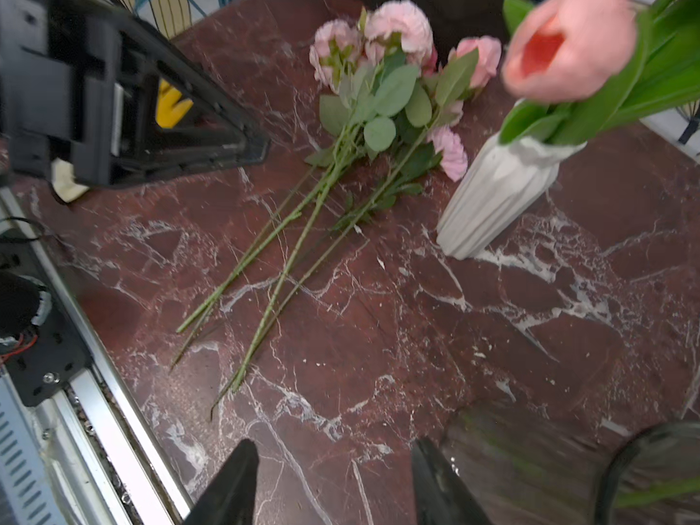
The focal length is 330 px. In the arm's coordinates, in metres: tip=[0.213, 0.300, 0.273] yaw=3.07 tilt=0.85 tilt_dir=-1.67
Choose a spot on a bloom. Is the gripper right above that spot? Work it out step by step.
Bloom: at (574, 41)
Spot straight below the gripper: (328, 421)
Offset right in the picture ≈ 0.071 m
Offset up in the picture ≈ 0.106 m
Picture right, in the arm's axes = (cos(yaw), sin(yaw)) = (cos(3.07), sin(3.07)) = (-0.997, 0.072)
Picture up, in the arm's axes = (-sin(yaw), cos(yaw)) = (-0.072, -0.997)
Move = offset right * picture right + offset up * picture up = 0.071 * (-0.997, 0.072) + 0.106 * (-0.072, -0.997) = (-0.078, -0.101) m
New position = tip + move = (0.213, 0.300) + (-0.078, -0.101) = (0.135, 0.199) m
Distance to move = sqrt((-0.078)^2 + (-0.101)^2) = 0.128 m
Lined up (within 0.02 m)? 0.128 >= 0.02, so no
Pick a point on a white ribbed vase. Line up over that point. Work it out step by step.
White ribbed vase: at (512, 172)
Spot straight below the gripper: (328, 421)
Offset right in the picture ≈ 0.138 m
Offset up in the picture ≈ 0.168 m
Picture right, in the arm's axes = (cos(yaw), sin(yaw)) = (cos(3.07), sin(3.07)) = (-0.997, 0.072)
Picture up, in the arm's axes = (-sin(yaw), cos(yaw)) = (-0.072, -0.997)
Move = offset right * picture right + offset up * picture up = 0.138 * (-0.997, 0.072) + 0.168 * (-0.072, -0.997) = (-0.150, -0.158) m
New position = tip + move = (0.213, 0.300) + (-0.150, -0.158) = (0.063, 0.142) m
Distance to move = sqrt((-0.150)^2 + (-0.158)^2) = 0.218 m
Already lined up (within 0.02 m)? 0.218 >= 0.02, so no
